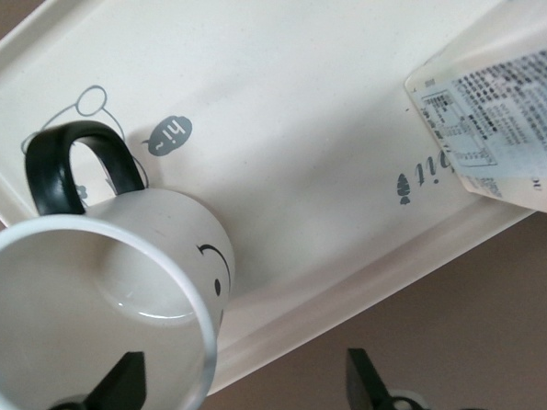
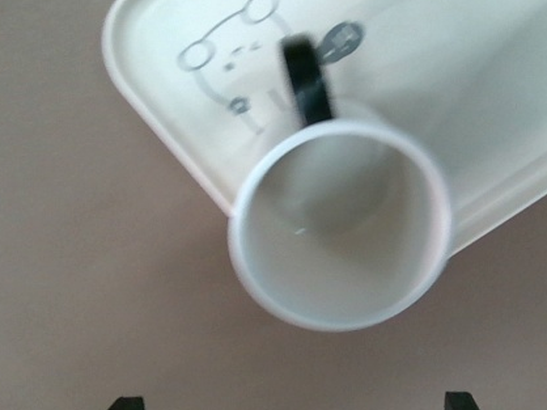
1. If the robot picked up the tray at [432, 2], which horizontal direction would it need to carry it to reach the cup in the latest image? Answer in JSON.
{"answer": "left"}
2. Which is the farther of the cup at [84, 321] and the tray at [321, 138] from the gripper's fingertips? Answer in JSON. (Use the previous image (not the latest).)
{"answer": "tray"}
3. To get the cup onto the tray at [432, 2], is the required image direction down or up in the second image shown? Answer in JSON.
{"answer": "up"}
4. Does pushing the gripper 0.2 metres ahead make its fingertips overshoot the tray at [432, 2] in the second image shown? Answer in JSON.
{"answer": true}
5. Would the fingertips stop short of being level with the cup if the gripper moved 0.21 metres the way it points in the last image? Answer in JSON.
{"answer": false}
